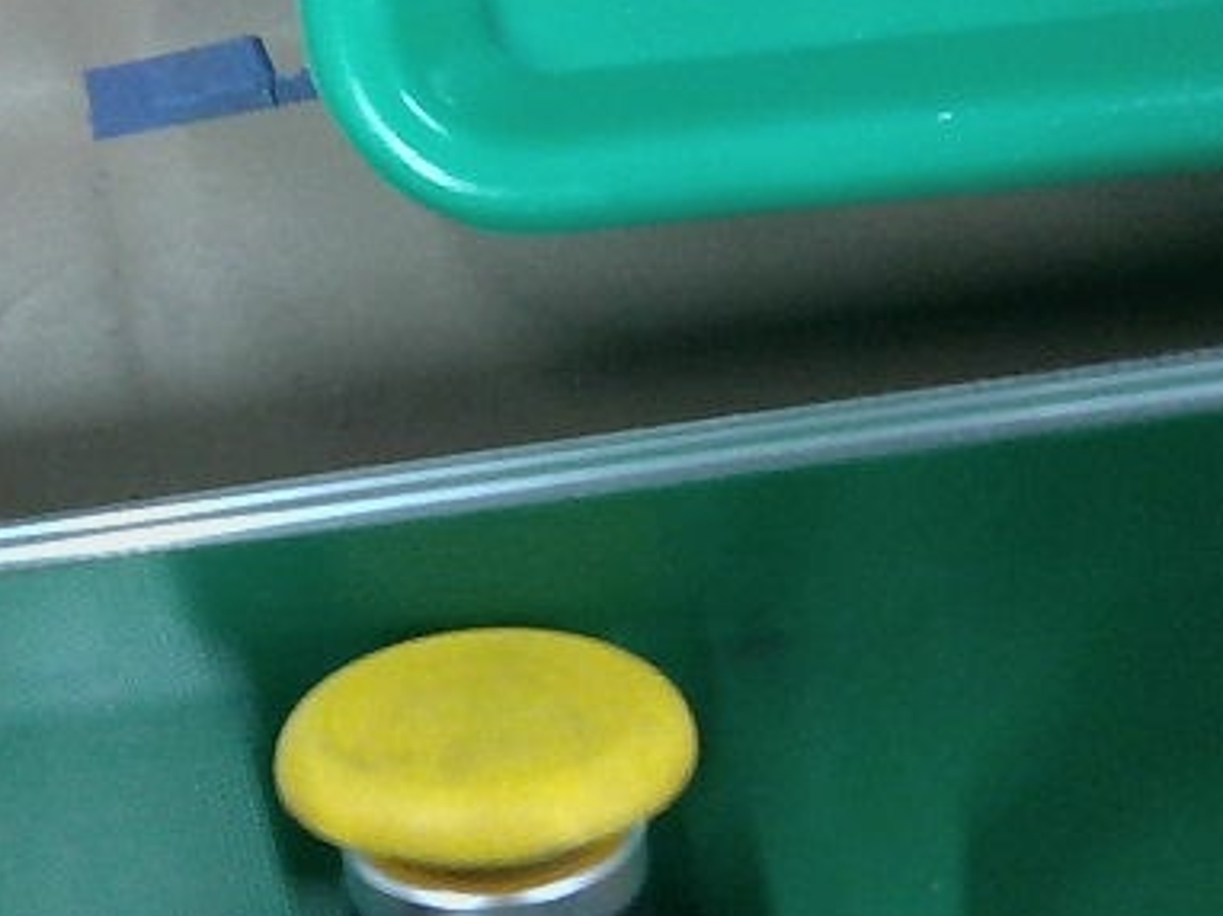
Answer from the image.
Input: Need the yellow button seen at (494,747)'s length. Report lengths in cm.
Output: 4.2 cm
